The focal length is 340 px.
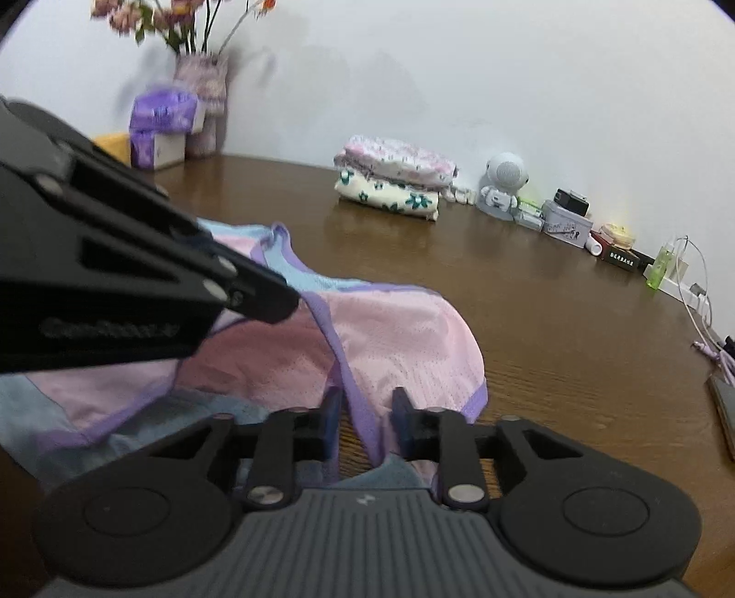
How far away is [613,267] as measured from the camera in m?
0.56

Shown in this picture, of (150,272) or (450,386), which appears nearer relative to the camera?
(150,272)

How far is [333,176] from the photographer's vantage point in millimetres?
617

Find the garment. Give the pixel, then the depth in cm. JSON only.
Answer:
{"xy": [404, 341], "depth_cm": 20.2}

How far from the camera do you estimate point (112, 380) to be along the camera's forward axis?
0.15 meters

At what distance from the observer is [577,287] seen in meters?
0.41

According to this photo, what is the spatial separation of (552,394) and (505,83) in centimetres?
63.3

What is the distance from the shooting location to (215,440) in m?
0.07

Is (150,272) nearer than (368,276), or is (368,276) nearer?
(150,272)

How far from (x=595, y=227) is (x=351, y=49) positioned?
26.13 inches

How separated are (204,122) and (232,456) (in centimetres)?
75.5

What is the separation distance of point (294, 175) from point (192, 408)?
52.8cm

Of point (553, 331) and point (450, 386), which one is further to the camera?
point (553, 331)

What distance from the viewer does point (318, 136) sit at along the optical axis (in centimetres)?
67.1

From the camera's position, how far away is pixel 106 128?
705 millimetres

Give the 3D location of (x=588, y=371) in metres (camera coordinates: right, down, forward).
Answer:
(0.192, 0.054, 0.250)

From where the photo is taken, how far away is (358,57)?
1.870ft

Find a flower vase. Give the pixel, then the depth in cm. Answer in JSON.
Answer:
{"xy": [202, 78], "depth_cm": 52.8}

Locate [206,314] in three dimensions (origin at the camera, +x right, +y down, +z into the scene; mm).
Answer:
(-37, 1, 73)
